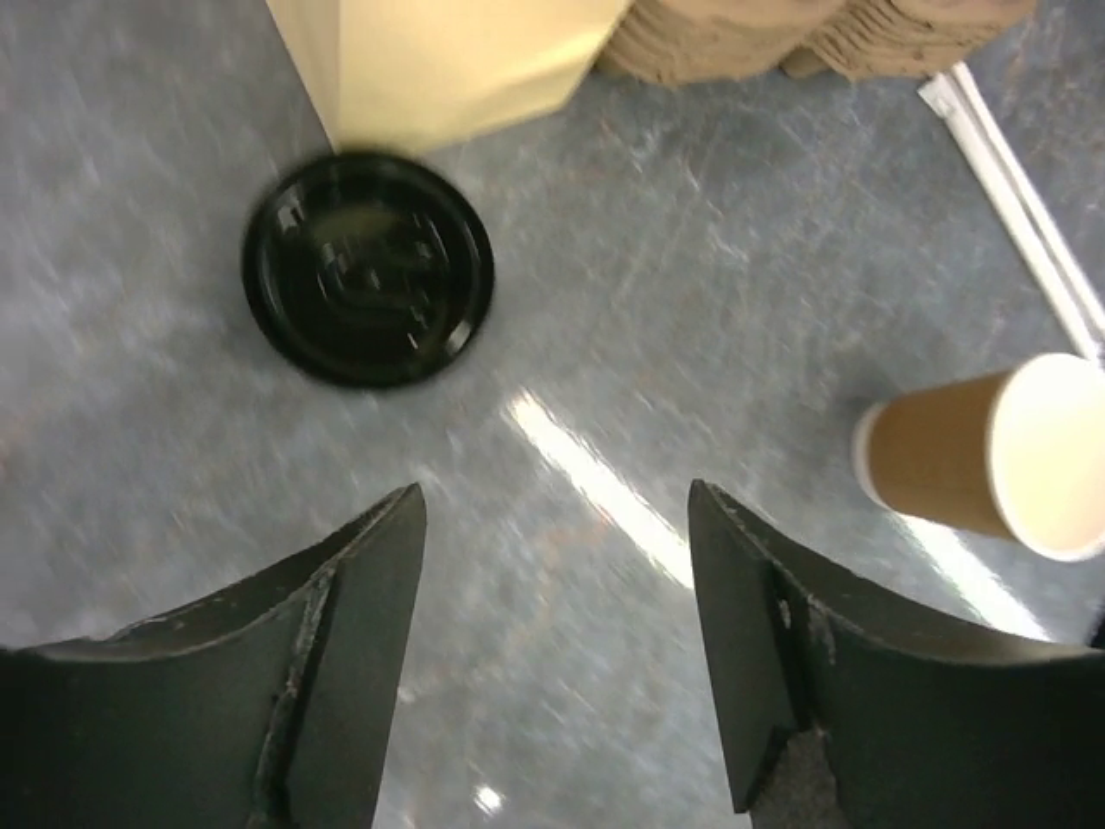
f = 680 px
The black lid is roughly 8.8 centimetres across.
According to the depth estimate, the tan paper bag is 22.1 centimetres from the camera.
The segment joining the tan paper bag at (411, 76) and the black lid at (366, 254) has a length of 6.9 centimetres.
